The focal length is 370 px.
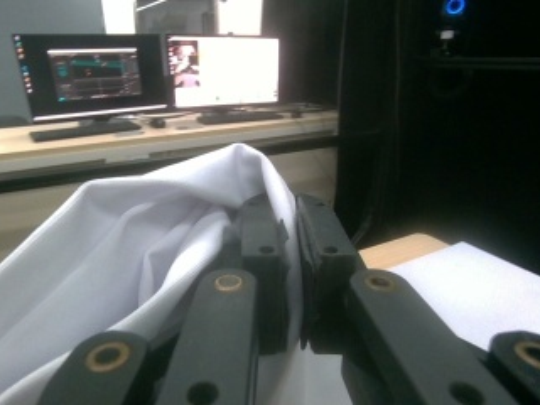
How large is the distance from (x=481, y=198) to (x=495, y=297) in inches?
35.45

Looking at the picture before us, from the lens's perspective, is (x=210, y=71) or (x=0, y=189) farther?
(x=210, y=71)

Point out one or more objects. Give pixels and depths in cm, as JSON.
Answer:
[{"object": "white table", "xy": [513, 294], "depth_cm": 63.7}]

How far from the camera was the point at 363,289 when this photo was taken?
2.73 inches

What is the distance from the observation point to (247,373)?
0.050 m

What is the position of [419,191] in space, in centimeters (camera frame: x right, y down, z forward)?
(64.9, -4.8, 163.9)

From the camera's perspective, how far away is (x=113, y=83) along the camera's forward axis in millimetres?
1602

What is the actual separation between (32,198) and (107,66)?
676 millimetres

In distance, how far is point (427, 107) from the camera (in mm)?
1546

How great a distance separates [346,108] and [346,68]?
163 millimetres

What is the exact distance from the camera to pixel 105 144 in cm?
135.6

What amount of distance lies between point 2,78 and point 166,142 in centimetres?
185.5

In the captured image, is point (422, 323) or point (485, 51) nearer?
point (422, 323)

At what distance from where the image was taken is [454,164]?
4.863 feet

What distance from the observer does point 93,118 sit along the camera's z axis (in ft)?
5.333

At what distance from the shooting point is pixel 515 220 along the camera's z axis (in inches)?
51.69

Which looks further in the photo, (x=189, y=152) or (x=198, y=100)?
(x=198, y=100)

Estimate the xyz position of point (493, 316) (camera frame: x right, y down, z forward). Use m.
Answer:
(0.343, 0.176, 0.582)
